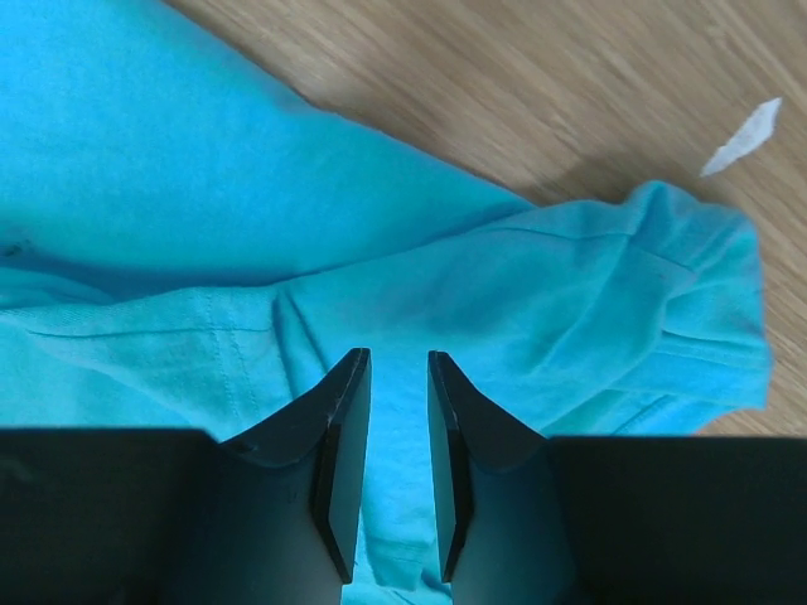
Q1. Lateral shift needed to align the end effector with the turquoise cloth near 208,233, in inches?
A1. left: 2.3 in

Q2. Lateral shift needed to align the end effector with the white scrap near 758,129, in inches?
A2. right: 4.5 in

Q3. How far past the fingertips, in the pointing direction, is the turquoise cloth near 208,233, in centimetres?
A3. 3.0 cm

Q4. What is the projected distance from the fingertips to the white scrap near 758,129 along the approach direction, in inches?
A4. 2.4 in

